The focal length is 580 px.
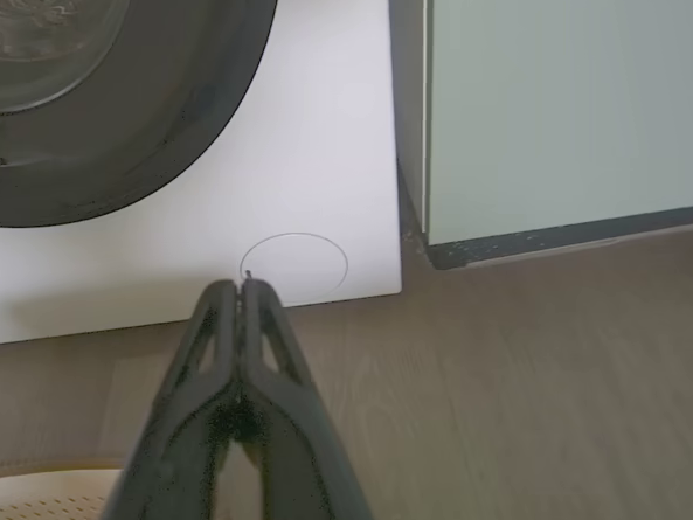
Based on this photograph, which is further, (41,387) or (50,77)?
(41,387)

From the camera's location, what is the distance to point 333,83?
1.498 feet

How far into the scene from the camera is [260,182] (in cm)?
51.9

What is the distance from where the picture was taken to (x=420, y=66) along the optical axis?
0.486 meters

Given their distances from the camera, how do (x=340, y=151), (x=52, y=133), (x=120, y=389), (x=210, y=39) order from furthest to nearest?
(x=120, y=389) > (x=340, y=151) > (x=52, y=133) > (x=210, y=39)

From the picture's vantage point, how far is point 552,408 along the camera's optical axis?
595 mm

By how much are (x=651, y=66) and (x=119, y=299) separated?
1.810 ft

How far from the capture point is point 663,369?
24.33 inches

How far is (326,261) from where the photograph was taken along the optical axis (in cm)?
60.8

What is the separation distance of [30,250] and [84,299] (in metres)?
0.089

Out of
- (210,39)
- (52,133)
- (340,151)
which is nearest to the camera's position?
(210,39)

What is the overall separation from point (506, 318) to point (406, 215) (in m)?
0.159

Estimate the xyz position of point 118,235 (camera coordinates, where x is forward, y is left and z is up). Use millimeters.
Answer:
(540, 224, 23)

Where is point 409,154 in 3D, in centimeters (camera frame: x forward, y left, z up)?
(56.2, -5.8, 10.1)

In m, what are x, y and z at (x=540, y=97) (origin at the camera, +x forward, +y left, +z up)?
(0.519, -0.163, 0.140)

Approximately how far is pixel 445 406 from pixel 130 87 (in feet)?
1.371

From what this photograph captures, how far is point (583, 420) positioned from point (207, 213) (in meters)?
0.394

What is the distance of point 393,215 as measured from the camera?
0.575m

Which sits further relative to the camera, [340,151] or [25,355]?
[25,355]

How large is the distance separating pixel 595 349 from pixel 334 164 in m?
0.329

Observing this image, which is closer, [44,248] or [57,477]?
[57,477]

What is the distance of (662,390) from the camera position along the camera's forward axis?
60.3 centimetres

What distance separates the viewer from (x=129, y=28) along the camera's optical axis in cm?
37.6
